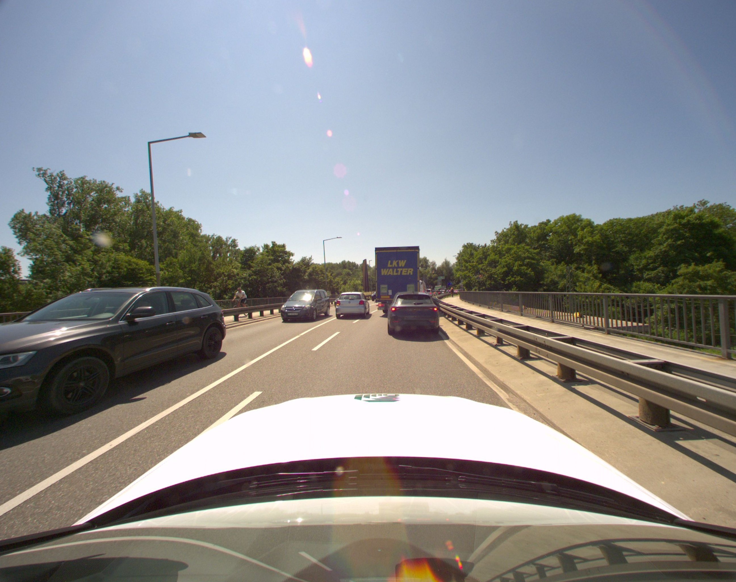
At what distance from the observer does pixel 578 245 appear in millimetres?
55982

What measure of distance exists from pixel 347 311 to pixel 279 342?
663 cm

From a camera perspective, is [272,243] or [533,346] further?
[272,243]

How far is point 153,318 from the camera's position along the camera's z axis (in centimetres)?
492

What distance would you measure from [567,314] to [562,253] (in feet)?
241

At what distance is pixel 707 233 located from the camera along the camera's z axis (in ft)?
157

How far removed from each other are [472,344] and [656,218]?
74117 millimetres

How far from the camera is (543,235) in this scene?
63702 mm

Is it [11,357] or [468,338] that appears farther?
[468,338]

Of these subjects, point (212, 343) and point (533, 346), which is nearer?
point (533, 346)

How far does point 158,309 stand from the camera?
4.90 metres

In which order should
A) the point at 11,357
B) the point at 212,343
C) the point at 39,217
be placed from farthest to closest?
the point at 39,217, the point at 212,343, the point at 11,357

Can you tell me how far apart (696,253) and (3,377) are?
7271 cm

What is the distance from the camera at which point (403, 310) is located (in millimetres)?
8707

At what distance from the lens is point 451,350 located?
6711 millimetres

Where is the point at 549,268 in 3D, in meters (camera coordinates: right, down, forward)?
(32.44, -3.75, 50.59)

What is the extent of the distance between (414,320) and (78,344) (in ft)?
23.5

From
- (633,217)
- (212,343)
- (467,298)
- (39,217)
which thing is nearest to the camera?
(212,343)

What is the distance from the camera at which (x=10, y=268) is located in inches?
1096

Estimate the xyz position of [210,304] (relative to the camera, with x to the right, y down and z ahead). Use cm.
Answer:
(-387, 35, 656)

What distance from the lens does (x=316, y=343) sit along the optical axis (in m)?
7.91

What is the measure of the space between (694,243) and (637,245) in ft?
26.2

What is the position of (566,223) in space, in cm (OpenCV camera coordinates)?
(4460, -1489, 6336)
